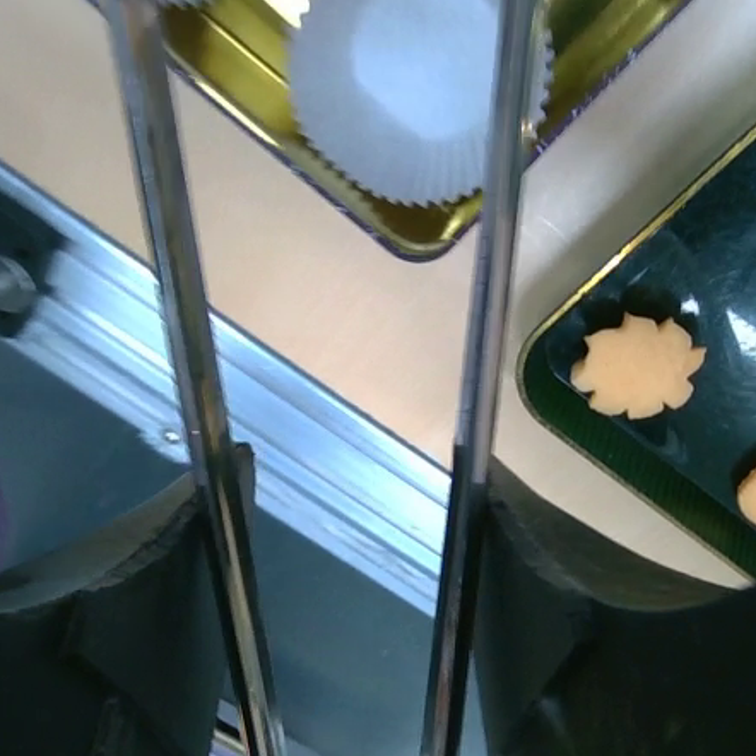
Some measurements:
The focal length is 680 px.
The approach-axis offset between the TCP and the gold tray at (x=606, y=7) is 11.7 centimeters.
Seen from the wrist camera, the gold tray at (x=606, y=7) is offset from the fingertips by 7.1 centimeters to the right.
